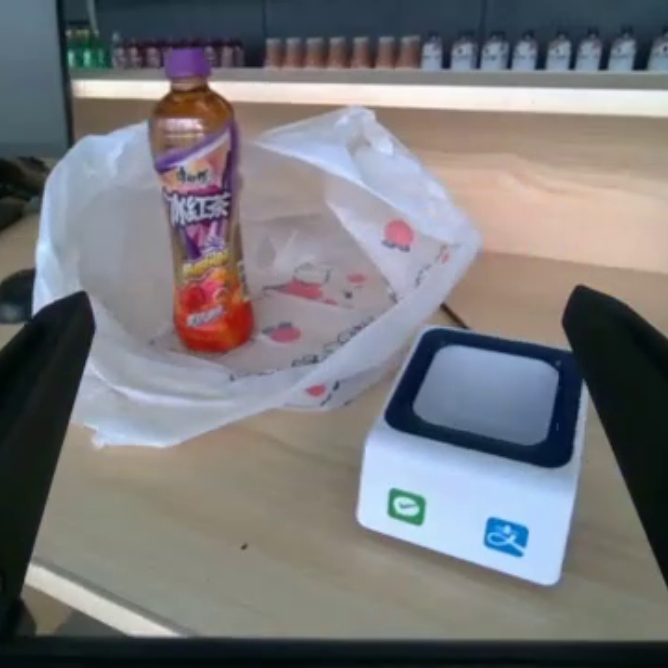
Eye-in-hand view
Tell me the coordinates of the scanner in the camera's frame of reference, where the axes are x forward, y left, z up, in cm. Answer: (28.9, -9.0, -5.9)
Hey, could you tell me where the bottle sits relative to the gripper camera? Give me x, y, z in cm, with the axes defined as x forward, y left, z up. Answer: (44.7, 6.5, 7.1)
